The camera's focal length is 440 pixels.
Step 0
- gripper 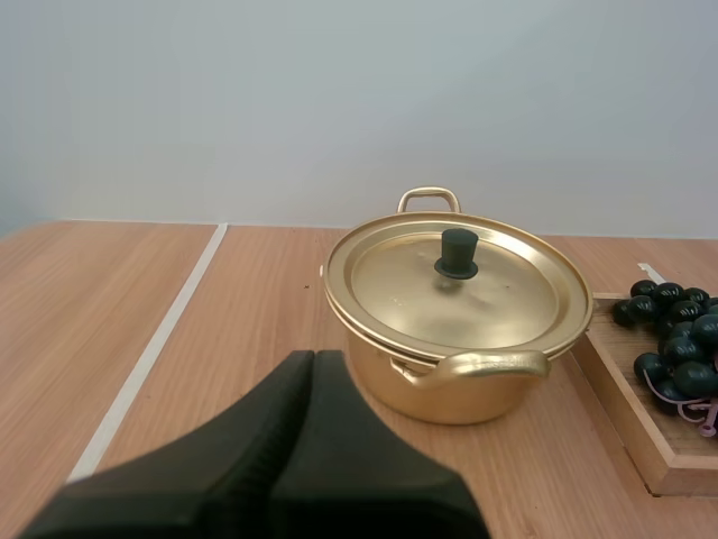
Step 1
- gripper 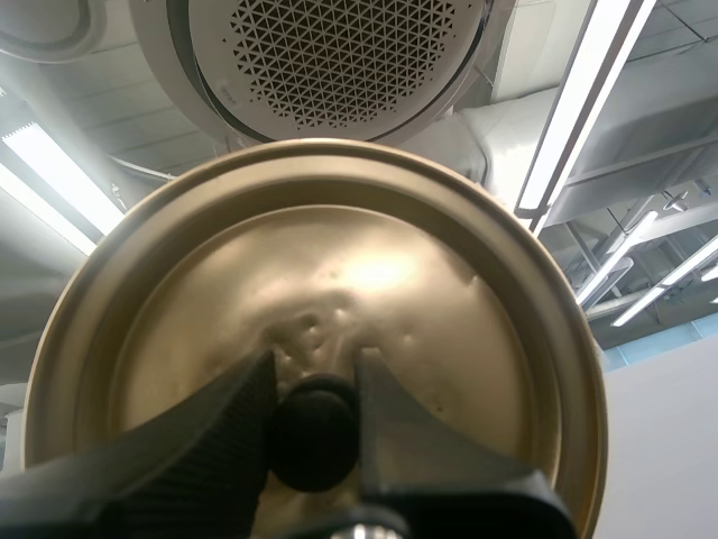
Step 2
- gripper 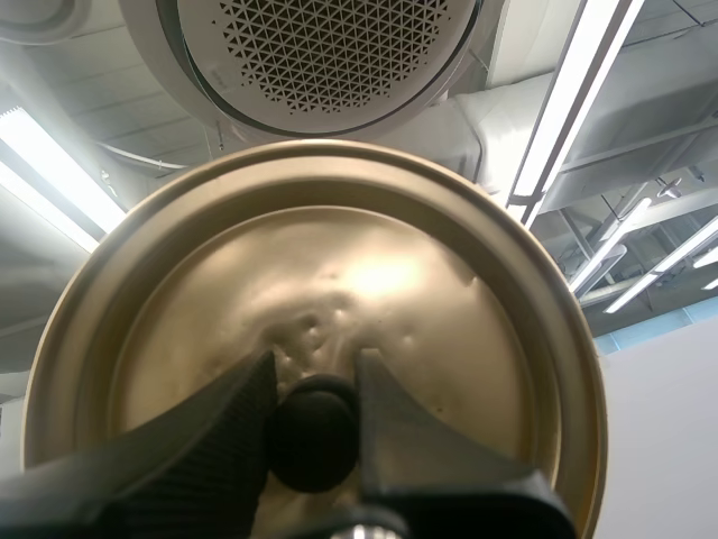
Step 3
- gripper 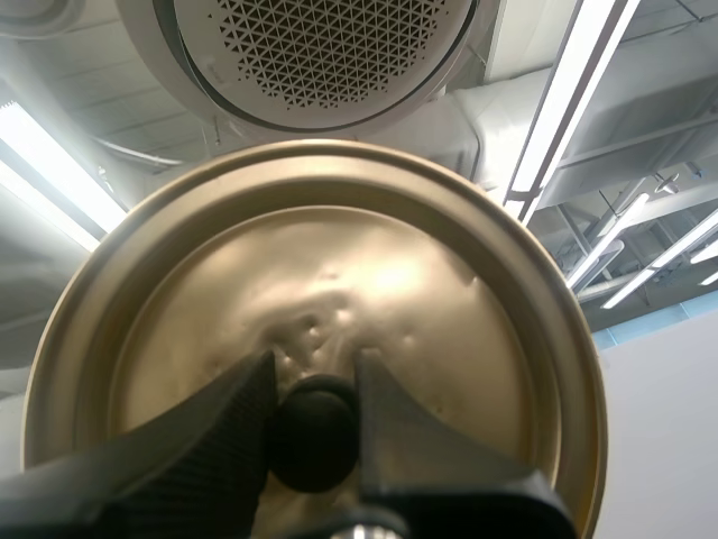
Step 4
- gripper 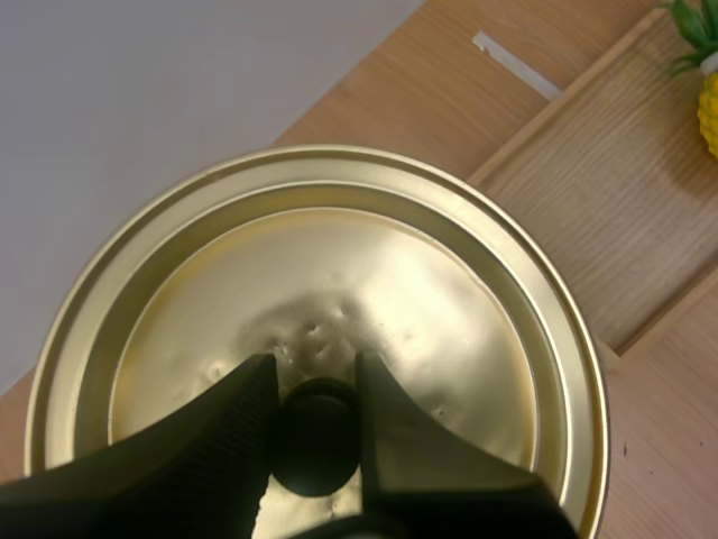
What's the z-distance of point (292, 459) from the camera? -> 0.116 m
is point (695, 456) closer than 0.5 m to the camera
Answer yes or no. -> yes
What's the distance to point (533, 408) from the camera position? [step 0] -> 0.289 m
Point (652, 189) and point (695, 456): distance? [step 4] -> 0.179 m
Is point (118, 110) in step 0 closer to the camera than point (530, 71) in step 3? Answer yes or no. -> yes
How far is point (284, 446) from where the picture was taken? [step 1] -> 0.118 m
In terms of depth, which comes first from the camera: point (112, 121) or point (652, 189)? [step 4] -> point (652, 189)
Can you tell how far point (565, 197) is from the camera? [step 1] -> 2.412 m
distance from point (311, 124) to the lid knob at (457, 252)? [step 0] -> 0.241 m
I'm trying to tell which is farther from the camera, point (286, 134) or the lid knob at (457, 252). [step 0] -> point (286, 134)
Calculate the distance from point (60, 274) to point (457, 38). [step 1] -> 1.969 m
